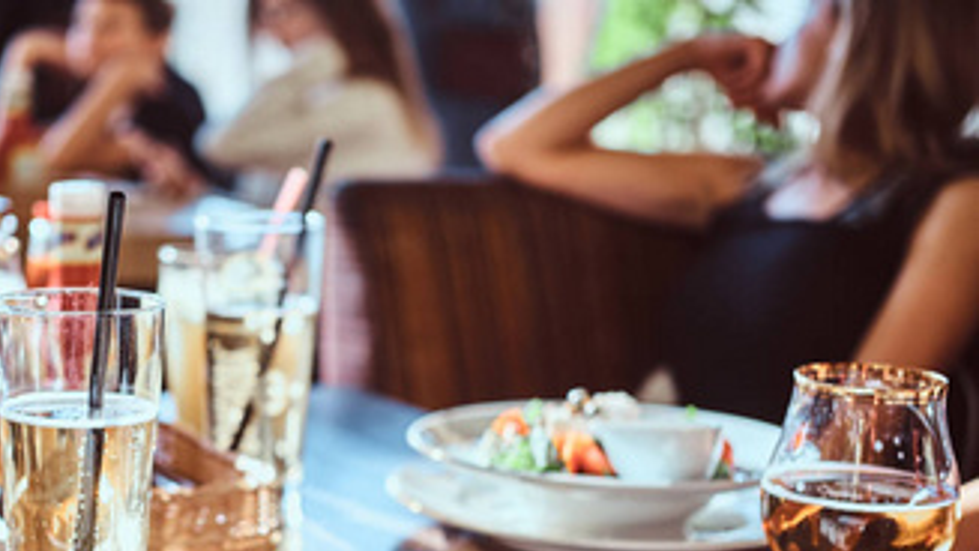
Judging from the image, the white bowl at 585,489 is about 0.21m long.
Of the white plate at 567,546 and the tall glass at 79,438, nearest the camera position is the tall glass.
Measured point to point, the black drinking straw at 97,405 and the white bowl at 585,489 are 0.38m apart.
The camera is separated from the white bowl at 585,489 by 1.41m.
